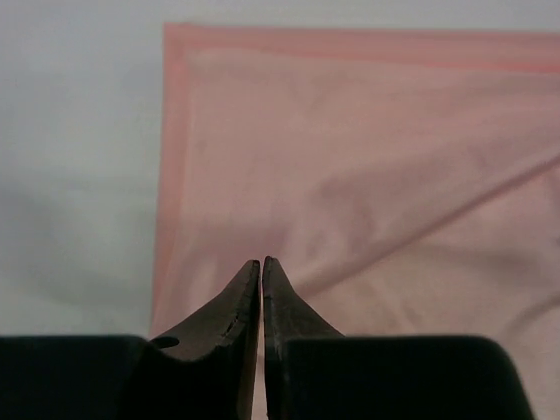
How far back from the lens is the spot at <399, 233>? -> It's roughly 208 millimetres from the lens.
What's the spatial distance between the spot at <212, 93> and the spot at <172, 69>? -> Approximately 32 millimetres.
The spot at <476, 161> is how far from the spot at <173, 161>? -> Best guess: 176 millimetres.
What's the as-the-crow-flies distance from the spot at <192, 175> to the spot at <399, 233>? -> About 130 millimetres apart.
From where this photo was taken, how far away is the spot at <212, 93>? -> It's about 237 millimetres away.
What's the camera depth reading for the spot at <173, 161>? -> Around 255 millimetres.
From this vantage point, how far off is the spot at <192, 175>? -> Depth: 251 millimetres.
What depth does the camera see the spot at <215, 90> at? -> The depth is 237 millimetres.
